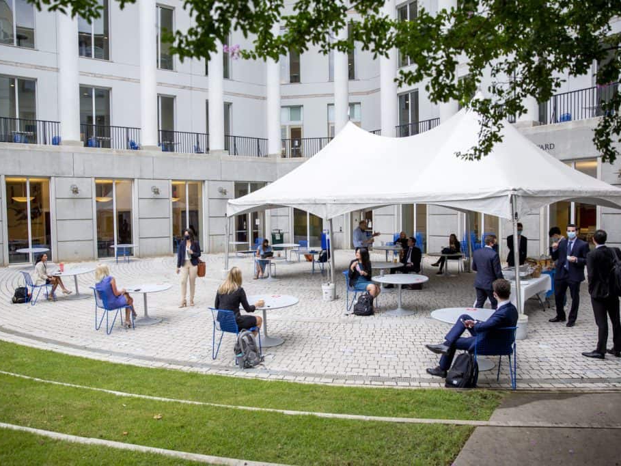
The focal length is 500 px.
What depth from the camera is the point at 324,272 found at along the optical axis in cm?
1666

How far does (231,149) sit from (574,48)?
70.4ft

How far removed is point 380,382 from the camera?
249 inches

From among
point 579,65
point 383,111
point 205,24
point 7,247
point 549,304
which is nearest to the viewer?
point 205,24

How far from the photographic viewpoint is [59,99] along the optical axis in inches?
812

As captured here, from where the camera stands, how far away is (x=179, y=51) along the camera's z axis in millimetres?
4061

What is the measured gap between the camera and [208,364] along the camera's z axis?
284 inches

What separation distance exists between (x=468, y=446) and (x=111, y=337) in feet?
21.6

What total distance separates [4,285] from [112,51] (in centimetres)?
1248

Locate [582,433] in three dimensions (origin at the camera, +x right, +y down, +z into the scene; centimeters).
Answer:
(256, 189, 474)

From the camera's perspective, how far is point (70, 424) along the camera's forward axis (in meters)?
4.83

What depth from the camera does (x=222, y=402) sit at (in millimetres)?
5602

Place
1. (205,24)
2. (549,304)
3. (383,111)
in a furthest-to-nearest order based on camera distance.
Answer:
1. (383,111)
2. (549,304)
3. (205,24)

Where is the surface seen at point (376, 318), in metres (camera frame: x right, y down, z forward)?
(1.31, 1.70, 9.89)

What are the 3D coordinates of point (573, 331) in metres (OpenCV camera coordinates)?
(4.54, 1.71, 8.69)

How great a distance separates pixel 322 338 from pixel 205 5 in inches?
230

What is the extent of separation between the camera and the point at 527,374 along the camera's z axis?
6.60 metres

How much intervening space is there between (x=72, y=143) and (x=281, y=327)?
14.7 meters

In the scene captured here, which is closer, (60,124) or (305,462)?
(305,462)

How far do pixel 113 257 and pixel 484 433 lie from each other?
62.6 feet

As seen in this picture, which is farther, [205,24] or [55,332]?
[55,332]

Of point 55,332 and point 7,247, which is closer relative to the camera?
point 55,332

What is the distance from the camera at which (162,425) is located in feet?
15.8
